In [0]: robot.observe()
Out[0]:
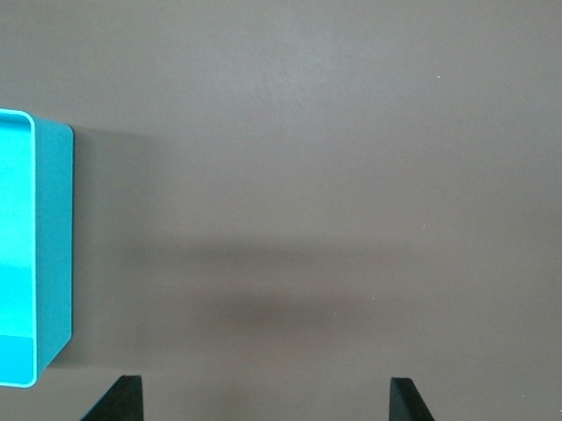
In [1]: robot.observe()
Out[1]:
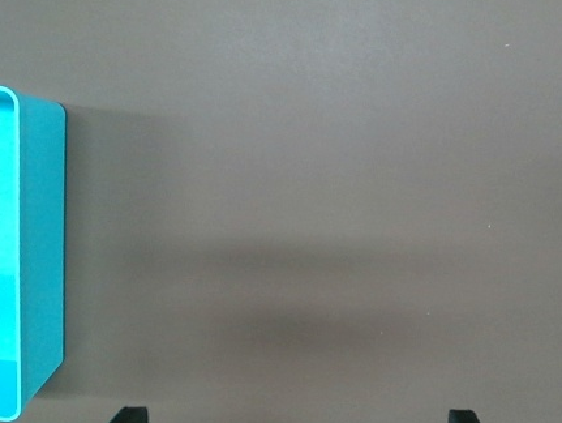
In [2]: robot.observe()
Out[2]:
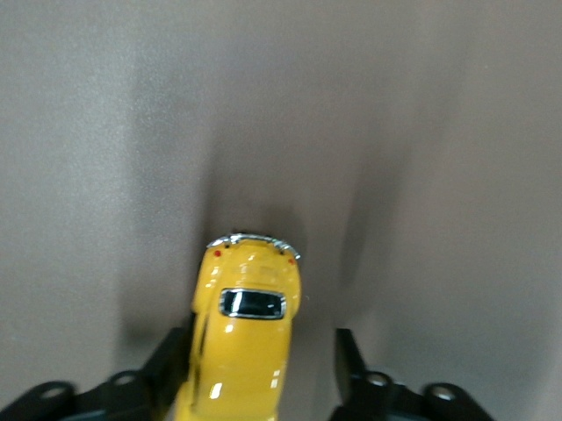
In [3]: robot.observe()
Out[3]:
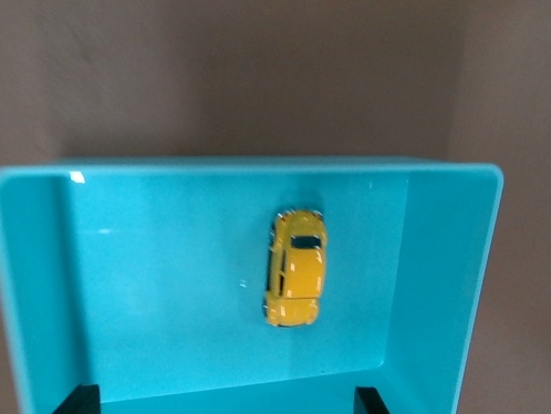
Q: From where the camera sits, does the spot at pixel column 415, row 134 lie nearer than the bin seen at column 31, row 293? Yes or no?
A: No
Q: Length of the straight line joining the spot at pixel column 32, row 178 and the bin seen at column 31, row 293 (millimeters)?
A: 69
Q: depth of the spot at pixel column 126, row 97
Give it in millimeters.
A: 292
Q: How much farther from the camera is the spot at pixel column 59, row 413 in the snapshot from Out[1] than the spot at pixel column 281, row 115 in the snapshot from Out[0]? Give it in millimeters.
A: 91
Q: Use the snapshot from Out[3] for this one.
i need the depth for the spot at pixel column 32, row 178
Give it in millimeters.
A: 251
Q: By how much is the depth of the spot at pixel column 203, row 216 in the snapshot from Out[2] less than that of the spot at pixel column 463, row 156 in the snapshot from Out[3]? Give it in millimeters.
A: 232
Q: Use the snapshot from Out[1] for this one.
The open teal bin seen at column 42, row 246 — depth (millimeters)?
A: 530
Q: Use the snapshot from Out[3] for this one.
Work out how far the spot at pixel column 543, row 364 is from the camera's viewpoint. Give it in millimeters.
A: 476
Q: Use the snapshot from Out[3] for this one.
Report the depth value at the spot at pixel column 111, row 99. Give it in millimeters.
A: 290
